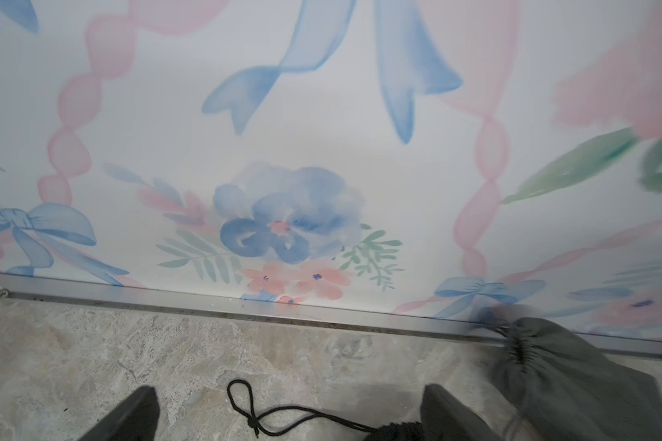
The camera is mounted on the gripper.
Measured left/right from the fingertips, the loose drawstring at [252, 420] sits 0.041 m to the left.
